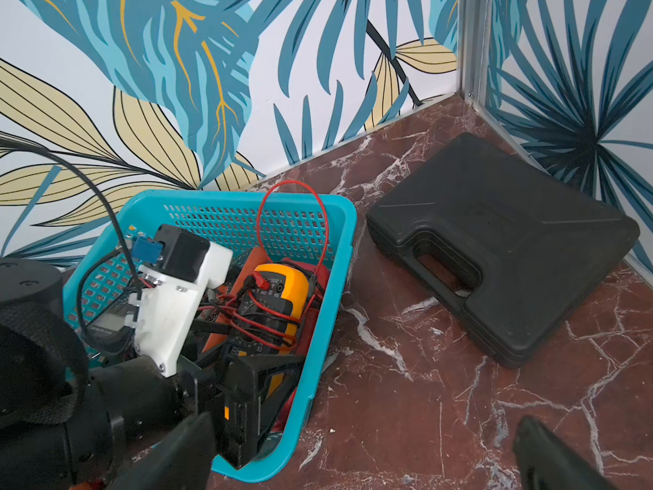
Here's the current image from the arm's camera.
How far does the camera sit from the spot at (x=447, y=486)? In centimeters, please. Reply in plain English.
The estimated depth of the spot at (x=447, y=486) from the camera is 27.5 centimeters.

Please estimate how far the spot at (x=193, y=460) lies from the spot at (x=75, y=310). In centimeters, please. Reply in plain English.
The vector from the spot at (x=193, y=460) to the spot at (x=75, y=310) has a length of 43.1 centimeters.

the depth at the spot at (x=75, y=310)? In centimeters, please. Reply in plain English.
From where the picture was taken, the spot at (x=75, y=310) is about 42.2 centimeters away.

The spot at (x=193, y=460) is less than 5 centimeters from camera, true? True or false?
False

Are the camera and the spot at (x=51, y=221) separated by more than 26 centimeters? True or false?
True

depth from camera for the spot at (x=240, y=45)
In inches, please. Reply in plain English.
From the lens, the spot at (x=240, y=45) is about 18.6 inches away.

